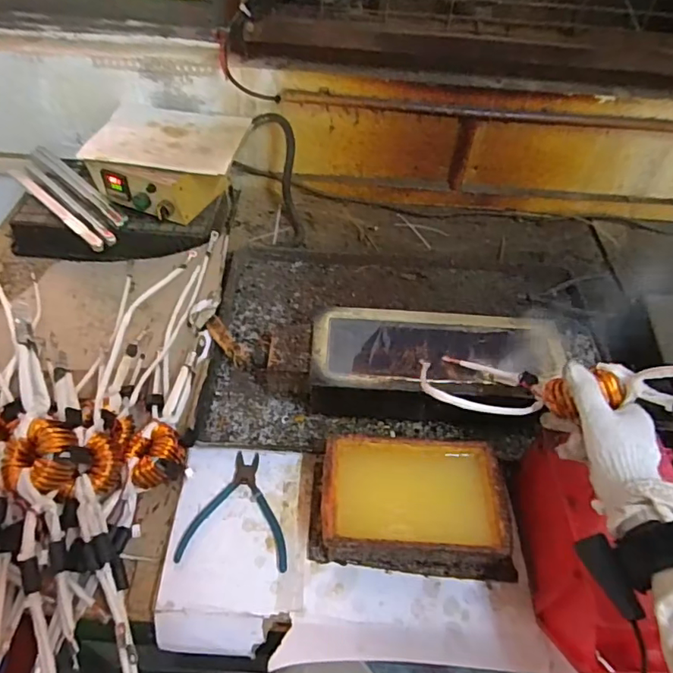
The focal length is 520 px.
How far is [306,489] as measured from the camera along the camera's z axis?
64.2 centimetres

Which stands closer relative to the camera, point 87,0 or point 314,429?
point 314,429

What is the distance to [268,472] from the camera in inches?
25.85

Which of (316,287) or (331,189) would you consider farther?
(331,189)

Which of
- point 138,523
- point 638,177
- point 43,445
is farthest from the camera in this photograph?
point 638,177

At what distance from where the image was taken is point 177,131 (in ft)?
3.13

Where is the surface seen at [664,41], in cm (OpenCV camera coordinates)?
(56.6, -51.0, 89.4)

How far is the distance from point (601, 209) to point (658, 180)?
116 mm

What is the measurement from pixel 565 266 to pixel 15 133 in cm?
112.1

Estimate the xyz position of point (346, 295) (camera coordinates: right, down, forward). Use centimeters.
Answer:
(1.6, -6.9, 86.9)

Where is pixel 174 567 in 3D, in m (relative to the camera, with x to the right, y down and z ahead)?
(-0.179, 0.257, 0.575)

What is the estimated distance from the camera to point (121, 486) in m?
0.63

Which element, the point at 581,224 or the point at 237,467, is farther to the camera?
the point at 581,224

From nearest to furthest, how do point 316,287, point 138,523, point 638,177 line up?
1. point 138,523
2. point 316,287
3. point 638,177

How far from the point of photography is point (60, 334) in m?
0.82

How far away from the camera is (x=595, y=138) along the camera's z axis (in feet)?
3.34

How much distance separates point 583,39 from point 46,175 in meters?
1.01

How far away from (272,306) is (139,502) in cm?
36.1

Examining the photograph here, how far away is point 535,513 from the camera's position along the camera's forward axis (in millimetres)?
592

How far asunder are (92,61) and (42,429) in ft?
2.40

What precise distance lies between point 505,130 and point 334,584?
857mm

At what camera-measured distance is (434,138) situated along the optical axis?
102.0cm

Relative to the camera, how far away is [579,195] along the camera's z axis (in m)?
1.10
